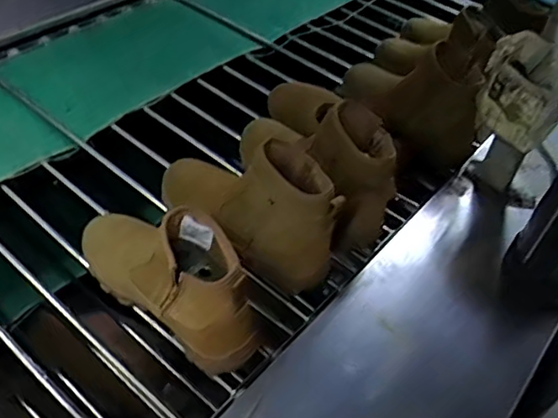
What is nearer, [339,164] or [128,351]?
[339,164]

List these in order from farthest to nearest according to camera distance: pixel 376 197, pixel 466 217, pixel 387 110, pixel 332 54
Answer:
pixel 332 54 → pixel 387 110 → pixel 466 217 → pixel 376 197

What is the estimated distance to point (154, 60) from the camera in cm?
109.3

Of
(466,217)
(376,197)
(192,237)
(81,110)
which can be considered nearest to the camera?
(192,237)

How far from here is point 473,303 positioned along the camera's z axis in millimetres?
816

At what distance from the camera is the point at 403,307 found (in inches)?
30.85

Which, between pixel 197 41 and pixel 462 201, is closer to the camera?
pixel 462 201

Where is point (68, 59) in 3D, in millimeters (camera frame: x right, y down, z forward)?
(-403, -287, 1082)

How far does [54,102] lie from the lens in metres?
1.00

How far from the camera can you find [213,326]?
640 millimetres

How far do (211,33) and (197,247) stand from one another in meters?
0.69

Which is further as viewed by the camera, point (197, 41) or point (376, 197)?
point (197, 41)

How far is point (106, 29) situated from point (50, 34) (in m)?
0.13

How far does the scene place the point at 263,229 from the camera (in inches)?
29.08

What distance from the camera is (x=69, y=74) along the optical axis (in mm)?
1052

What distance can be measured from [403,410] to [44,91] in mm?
809

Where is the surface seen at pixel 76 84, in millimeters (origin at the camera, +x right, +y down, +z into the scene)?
(-370, -227, 1029)

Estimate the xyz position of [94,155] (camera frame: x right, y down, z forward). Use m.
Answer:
(-0.303, -0.088, 0.928)

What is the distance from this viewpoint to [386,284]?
780mm

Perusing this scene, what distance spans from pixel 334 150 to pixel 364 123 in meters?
0.09

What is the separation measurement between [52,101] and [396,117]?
2.096 feet

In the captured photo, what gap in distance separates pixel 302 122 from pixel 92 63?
42.5 cm

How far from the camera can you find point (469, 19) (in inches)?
39.51
